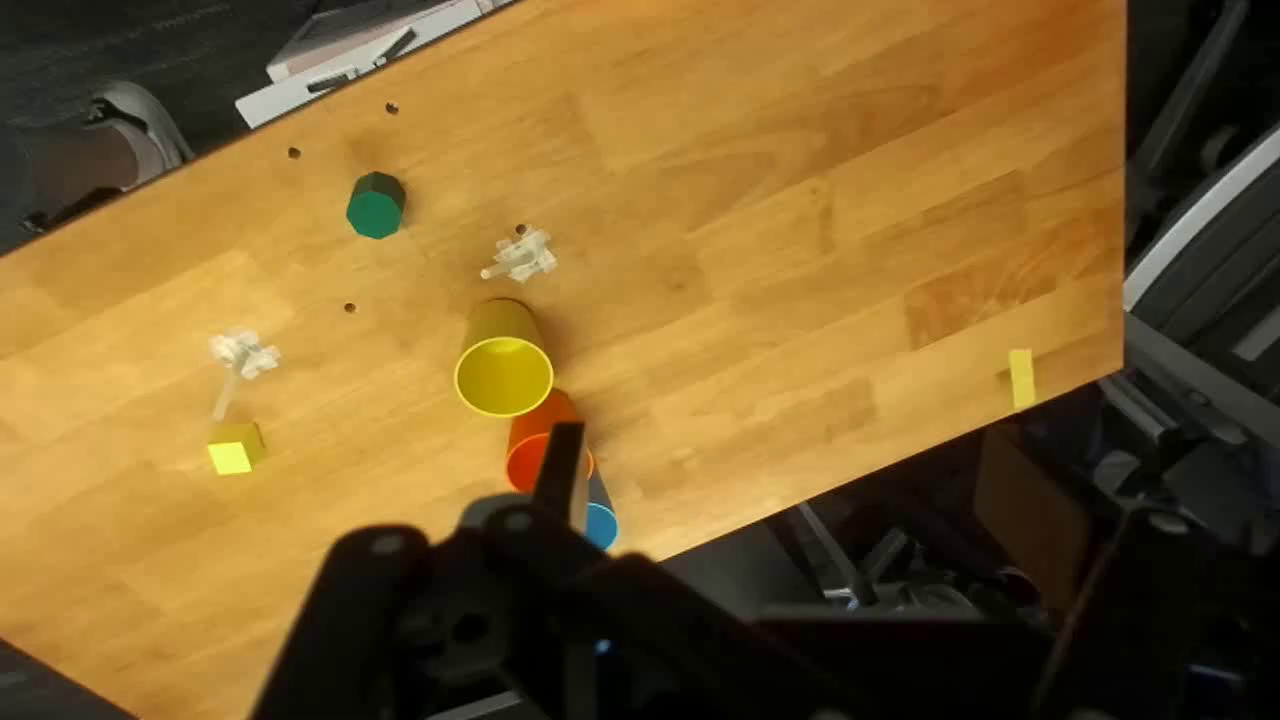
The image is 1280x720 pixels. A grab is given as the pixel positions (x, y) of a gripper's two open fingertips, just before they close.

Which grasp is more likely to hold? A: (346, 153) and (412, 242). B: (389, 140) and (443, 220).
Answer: A

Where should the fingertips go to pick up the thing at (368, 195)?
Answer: [[339, 185], [416, 213]]

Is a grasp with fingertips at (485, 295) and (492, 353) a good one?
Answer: Yes

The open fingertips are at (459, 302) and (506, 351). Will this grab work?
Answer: Yes

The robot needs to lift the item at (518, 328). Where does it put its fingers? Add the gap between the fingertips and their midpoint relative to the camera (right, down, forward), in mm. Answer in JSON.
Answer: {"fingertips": [[454, 340], [549, 321]], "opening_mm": 77, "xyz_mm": [-114, -27, 591]}

